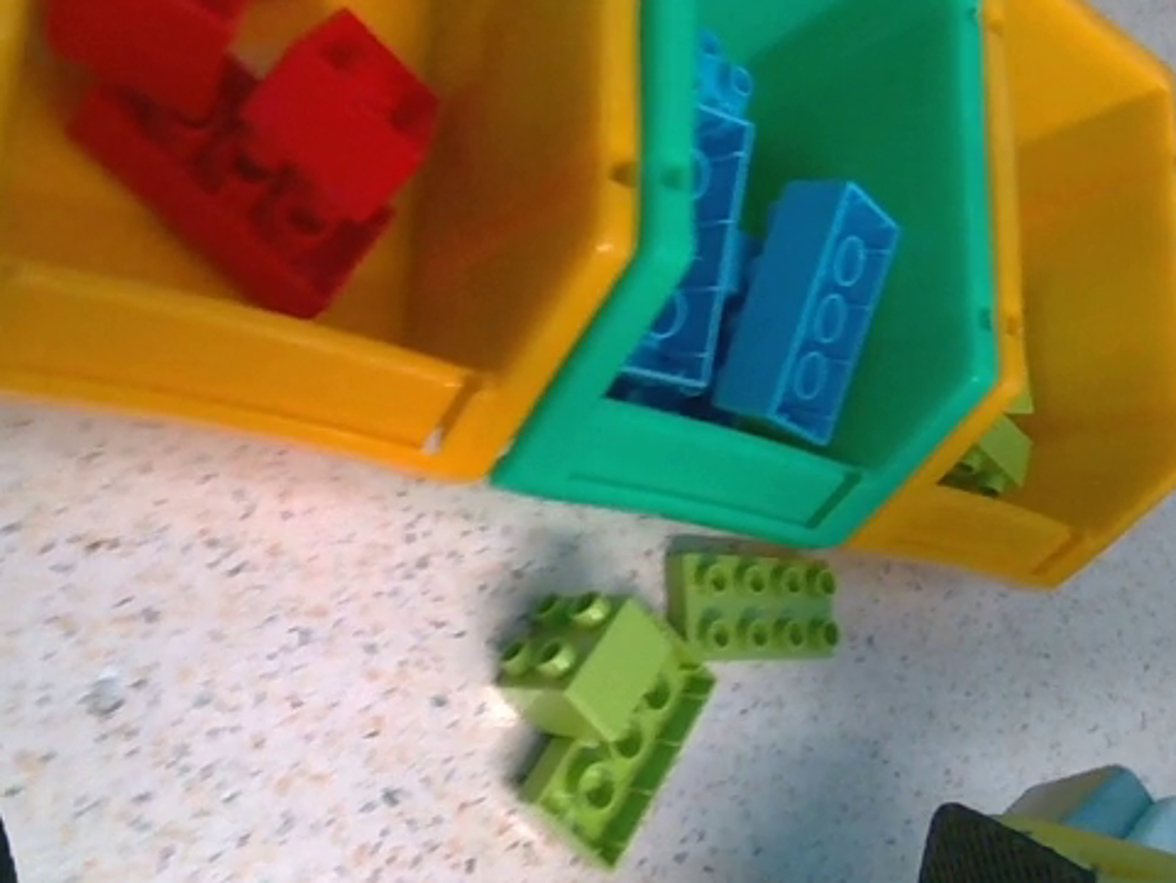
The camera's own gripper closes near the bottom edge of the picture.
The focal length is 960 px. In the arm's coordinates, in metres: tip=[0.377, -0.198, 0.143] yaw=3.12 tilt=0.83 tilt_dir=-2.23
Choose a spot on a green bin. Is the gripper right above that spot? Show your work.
Green bin: pixel (651, 465)
Where the gripper would land: (139, 755)
Error right in the image ≈ 0.108 m
Error up in the image ≈ 0.067 m
Image right, in the arm's axes = (cos(yaw), sin(yaw)) = (cos(3.12), sin(3.12)) = (-1.000, 0.022)
Image up, in the arm's axes = (-sin(yaw), cos(yaw)) = (-0.022, -1.000)
Move = error right × image right + error up × image up = 0.108 × (-1.000, 0.022) + 0.067 × (-0.022, -1.000) = (-0.109, -0.065) m
New position = tip + move = (0.377, -0.198) + (-0.109, -0.065) = (0.268, -0.263) m
Distance to move = √((-0.109)² + (-0.065)²) = 0.127 m
Lined up (within 0.02 m)? 0.127 ≥ 0.02, so no
